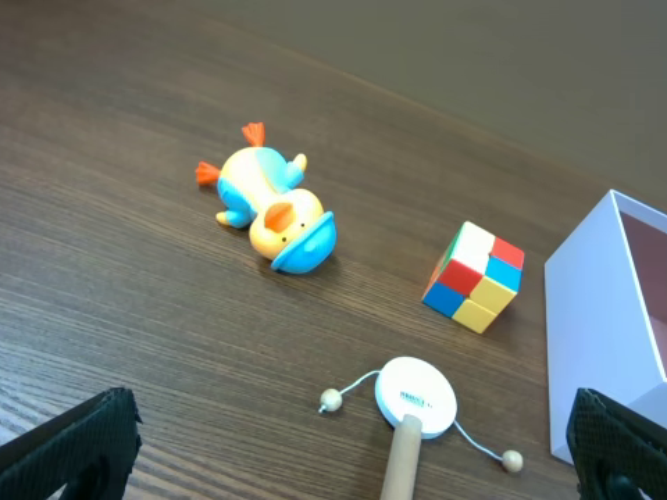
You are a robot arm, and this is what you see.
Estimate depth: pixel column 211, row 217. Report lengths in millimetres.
Around 331 millimetres.
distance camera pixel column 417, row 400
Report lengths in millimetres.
Around 260 millimetres.
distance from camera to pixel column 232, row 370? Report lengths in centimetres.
Around 25.3 centimetres.
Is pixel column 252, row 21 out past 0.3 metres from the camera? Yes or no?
Yes.
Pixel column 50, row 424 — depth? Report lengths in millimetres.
Around 77 millimetres.
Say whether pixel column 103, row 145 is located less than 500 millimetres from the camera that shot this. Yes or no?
Yes.
